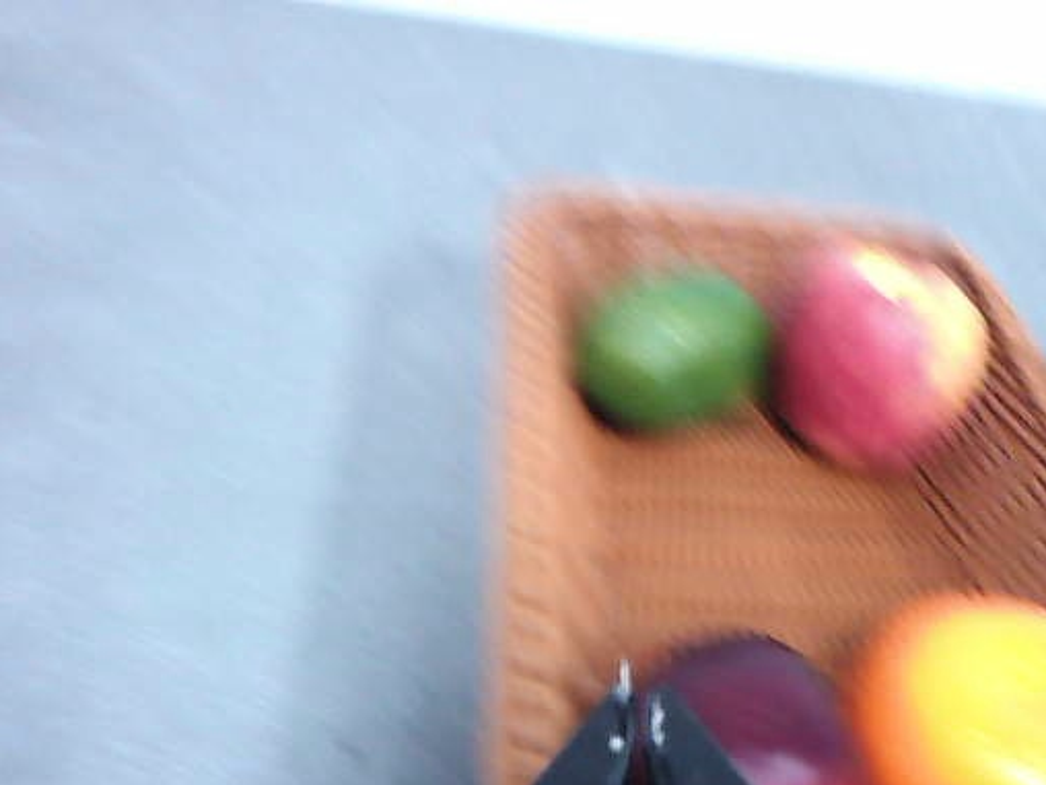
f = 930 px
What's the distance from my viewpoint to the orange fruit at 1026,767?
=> Around 0.219 m.
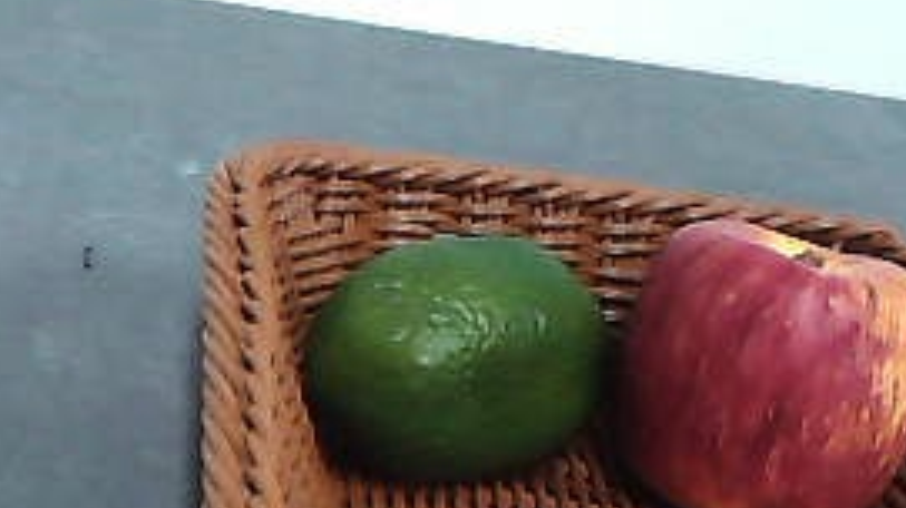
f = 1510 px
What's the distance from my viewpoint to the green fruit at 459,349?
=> Around 0.337 m.
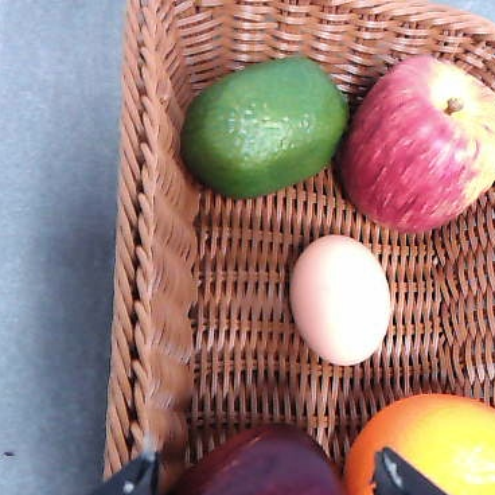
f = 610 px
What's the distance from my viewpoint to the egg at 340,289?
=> Around 0.258 m.
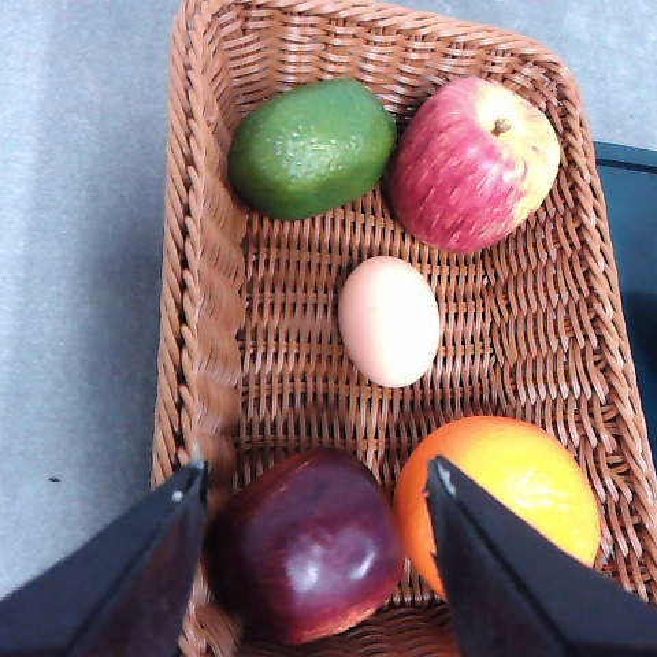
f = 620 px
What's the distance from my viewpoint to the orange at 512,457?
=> Around 0.233 m.
